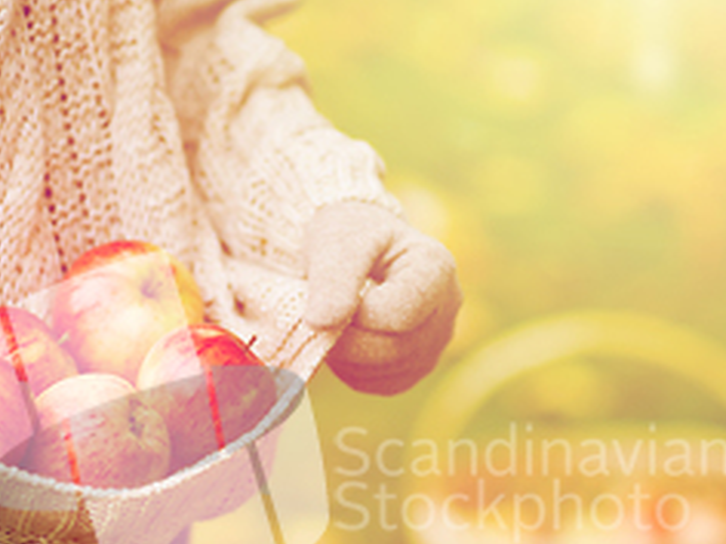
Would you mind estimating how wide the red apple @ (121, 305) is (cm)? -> 7.9 cm.
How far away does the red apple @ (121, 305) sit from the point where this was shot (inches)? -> 31.7 in.
